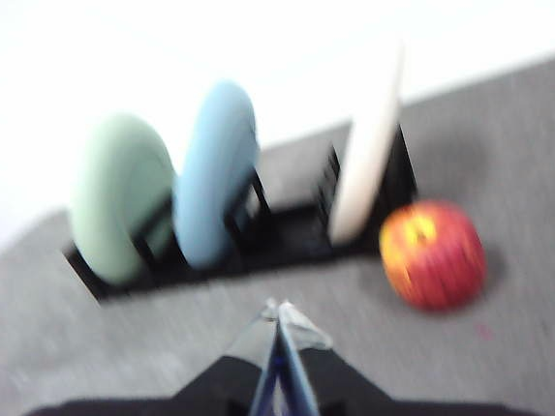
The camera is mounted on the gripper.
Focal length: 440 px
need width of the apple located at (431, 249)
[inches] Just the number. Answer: 2.8
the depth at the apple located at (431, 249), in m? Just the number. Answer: 0.321
